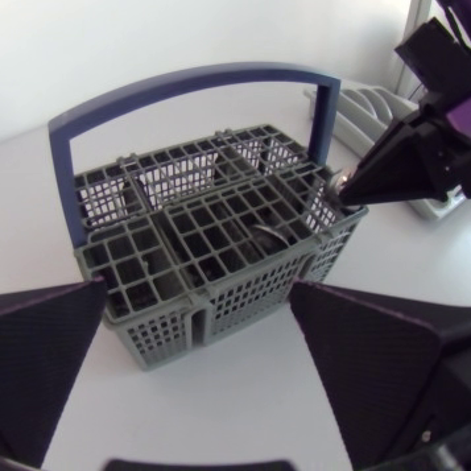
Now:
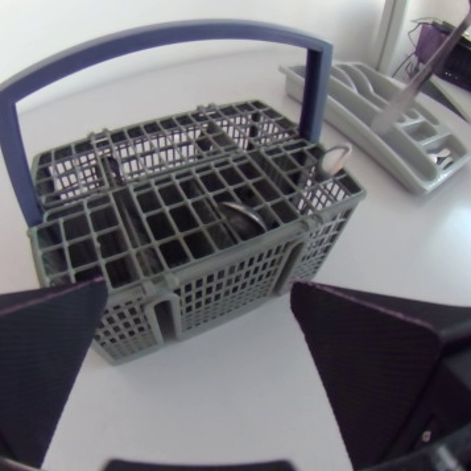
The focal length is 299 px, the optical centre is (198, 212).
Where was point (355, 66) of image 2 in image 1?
[375, 90]
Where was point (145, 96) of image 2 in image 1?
[172, 117]
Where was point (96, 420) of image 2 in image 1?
[121, 421]
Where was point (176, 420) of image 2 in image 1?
[195, 423]
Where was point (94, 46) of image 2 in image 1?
[145, 92]
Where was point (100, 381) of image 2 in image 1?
[130, 386]
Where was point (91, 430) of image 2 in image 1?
[116, 430]
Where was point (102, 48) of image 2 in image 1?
[152, 93]
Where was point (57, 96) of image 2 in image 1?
hidden
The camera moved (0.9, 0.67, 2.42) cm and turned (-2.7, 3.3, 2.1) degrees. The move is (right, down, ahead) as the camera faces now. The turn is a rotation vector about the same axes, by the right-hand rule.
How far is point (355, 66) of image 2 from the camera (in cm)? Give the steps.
Same point in image 1: (375, 90)
Lens distortion: too large to triangulate
Estimated depth ≈ 59.2 cm
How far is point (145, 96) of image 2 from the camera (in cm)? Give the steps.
Same point in image 1: (172, 117)
Lens distortion: too large to triangulate
Estimated depth ≈ 52.8 cm
